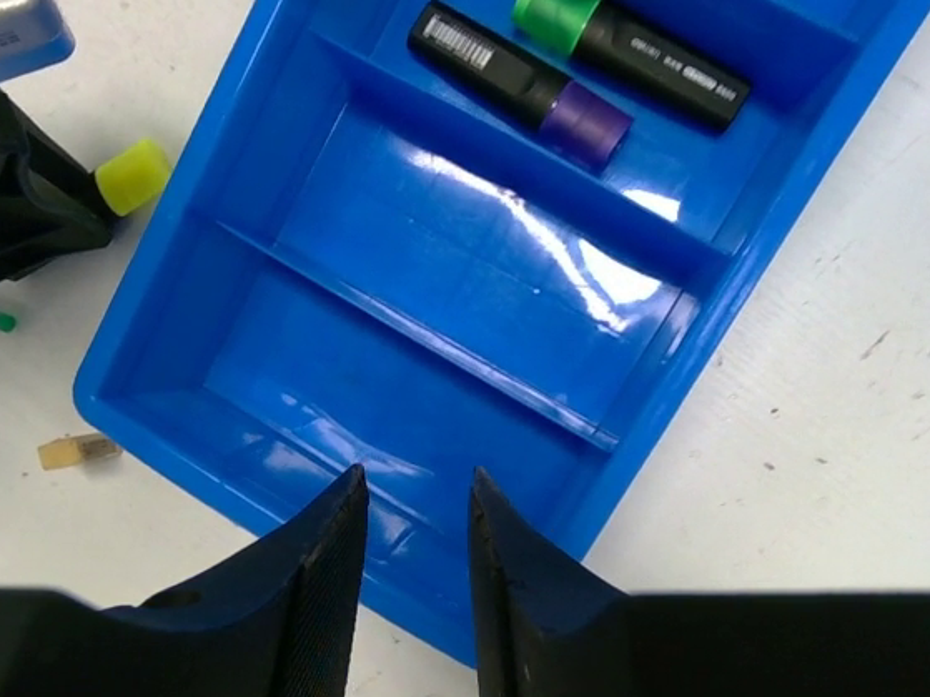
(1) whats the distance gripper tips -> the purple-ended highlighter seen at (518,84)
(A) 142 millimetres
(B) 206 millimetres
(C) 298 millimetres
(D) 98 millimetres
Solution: (B)
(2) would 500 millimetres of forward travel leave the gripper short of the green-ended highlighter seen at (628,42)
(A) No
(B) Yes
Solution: (A)
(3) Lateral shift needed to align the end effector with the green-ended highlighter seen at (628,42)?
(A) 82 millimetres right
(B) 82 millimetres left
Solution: (A)
